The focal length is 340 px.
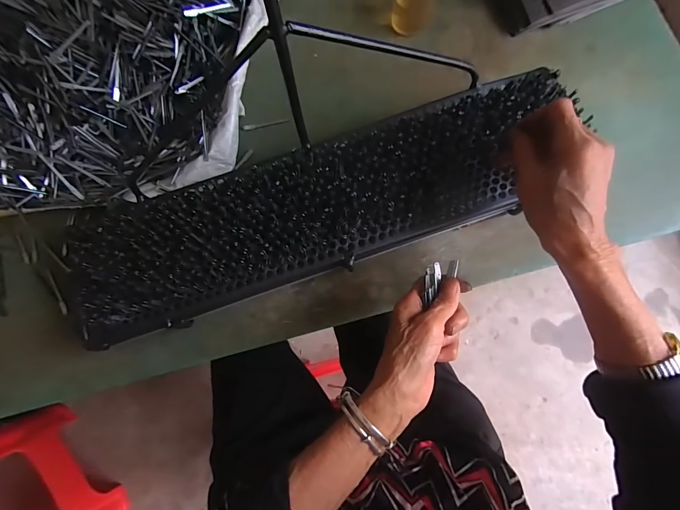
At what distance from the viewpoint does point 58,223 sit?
1.492 feet

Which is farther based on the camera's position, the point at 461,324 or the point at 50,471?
the point at 50,471

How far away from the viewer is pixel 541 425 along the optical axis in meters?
0.935

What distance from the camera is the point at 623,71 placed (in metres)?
0.473

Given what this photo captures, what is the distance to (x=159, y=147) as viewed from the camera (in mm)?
472

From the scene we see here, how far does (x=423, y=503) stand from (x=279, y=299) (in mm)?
261

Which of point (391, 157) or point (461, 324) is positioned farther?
point (391, 157)

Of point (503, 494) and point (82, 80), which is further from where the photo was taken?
point (82, 80)

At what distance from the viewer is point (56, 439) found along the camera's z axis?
34.68 inches

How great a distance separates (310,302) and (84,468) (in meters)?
0.943

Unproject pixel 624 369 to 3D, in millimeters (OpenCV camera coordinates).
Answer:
(240, 97, 288)

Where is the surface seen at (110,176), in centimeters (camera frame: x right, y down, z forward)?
(-30.7, -10.4, 45.5)

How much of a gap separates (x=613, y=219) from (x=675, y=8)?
1.244 metres

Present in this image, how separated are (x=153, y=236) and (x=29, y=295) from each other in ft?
0.801

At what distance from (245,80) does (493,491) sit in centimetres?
57.2

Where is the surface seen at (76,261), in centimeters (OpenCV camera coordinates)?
(-29.0, 0.7, 37.6)

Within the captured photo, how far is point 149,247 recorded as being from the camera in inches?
14.73

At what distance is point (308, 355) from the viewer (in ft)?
3.289

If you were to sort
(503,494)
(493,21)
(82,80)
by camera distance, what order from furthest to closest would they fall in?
(493,21)
(82,80)
(503,494)

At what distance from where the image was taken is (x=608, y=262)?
0.278m

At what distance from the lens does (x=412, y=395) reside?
0.286 meters

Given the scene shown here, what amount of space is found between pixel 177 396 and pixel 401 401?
1.007 m

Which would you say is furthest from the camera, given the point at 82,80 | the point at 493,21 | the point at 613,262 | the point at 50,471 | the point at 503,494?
the point at 50,471
